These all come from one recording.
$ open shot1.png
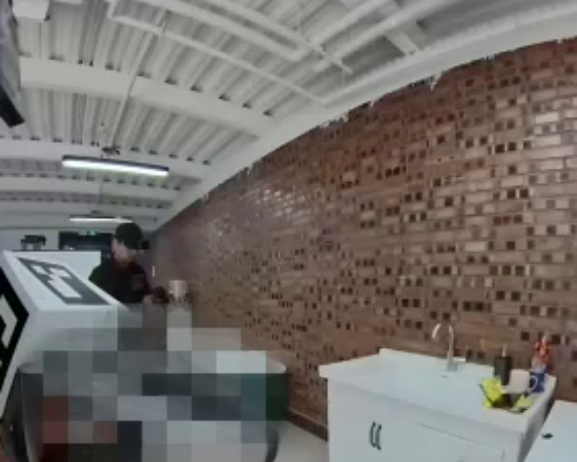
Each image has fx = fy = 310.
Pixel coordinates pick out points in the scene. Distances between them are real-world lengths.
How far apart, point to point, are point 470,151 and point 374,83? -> approx. 0.90 m
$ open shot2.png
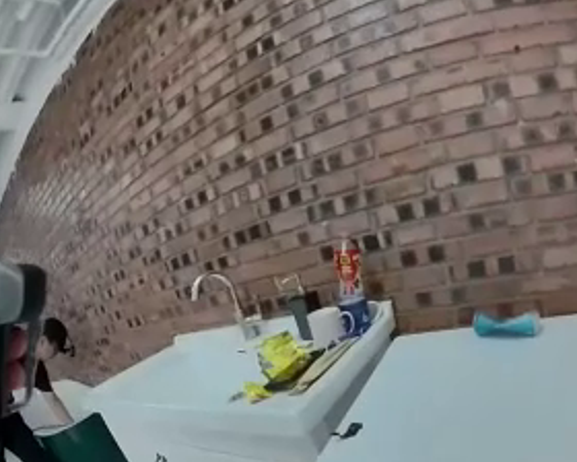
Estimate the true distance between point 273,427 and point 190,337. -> approx. 0.93 m
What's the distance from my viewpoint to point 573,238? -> approx. 0.54 m
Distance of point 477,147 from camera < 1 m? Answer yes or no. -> yes
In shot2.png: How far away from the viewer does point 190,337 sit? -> approx. 1.30 m
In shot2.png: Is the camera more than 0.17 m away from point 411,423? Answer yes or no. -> yes
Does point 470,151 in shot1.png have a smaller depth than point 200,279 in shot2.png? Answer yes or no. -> no
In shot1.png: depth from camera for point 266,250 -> approx. 3.00 m
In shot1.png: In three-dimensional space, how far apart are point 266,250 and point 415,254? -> approx. 1.64 m
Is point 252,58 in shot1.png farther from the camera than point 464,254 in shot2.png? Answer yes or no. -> yes
